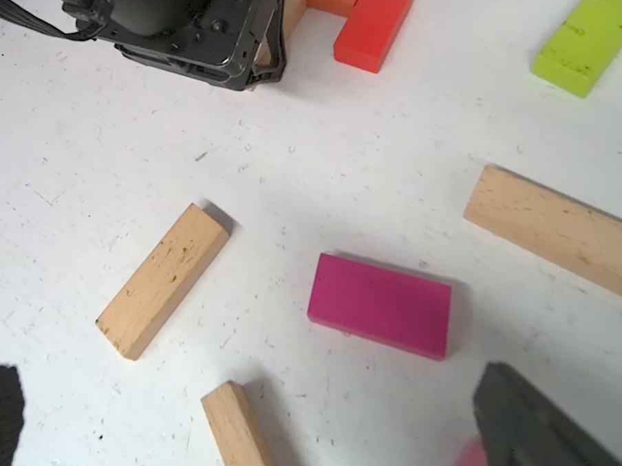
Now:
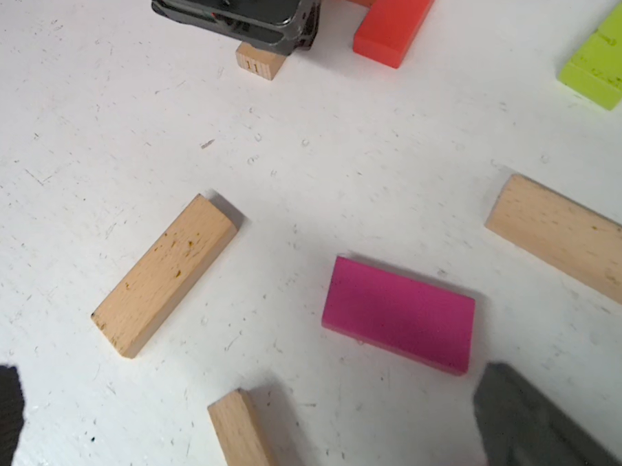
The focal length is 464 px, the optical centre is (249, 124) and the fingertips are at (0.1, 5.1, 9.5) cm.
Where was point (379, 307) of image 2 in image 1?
[361, 300]
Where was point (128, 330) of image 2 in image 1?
[129, 334]
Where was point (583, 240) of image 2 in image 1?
[555, 224]
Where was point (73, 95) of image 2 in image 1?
[78, 120]
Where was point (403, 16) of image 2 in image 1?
[380, 24]
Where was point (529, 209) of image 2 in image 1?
[501, 197]
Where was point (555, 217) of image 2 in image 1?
[527, 204]
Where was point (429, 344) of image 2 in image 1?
[409, 331]
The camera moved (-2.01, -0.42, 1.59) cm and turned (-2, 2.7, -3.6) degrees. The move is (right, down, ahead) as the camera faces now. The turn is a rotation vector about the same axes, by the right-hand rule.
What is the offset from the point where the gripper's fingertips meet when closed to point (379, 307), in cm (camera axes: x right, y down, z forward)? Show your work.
Same point in image 1: (361, 300)
Lens distortion: small
Without the rotation = (361, 300) rotated by (2, -2.7, 3.6) degrees = (326, 286)
Shift in x = 326 - 379 = -53 px
Pixels from centre = 326 - 249 = 77 px
Depth = (focal length * move right - pixels from centre * move ahead) / shift = (464 * (-2.01) - 77 * 1.59) / (-53) = (-932.64 - 122.43) / (-53) = -1055.07 / (-53) = 19.9 cm
Right of the camera ~ 5.6 cm
Down from the camera ~ 7.4 cm
Offset = (right, down, depth) - fingertips = (5.6, 7.4, 19.9) - (0.1, 5.1, 9.5) = (5.5, 2.3, 10.4) cm
Between the fingers? no
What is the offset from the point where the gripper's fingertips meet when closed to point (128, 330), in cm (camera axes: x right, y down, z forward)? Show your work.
Same point in image 1: (129, 334)
Lens distortion: small
Without the rotation = (129, 334) rotated by (2, -2.7, 3.6) degrees = (95, 309)
Shift in x = 95 - 128 = -33 px
Pixels from centre = 95 - 249 = -154 px
Depth = (focal length * move right - pixels from centre * move ahead) / shift = (464 * (-2.01) - (-154) * 1.59) / (-33) = (-932.64 - (-244.86)) / (-33) = -687.78 / (-33) = 20.8 cm
Right of the camera ~ -5.4 cm
Down from the camera ~ 8.7 cm
Offset = (right, down, depth) - fingertips = (-5.4, 8.7, 20.8) - (0.1, 5.1, 9.5) = (-5.5, 3.6, 11.3) cm
Between the fingers? no
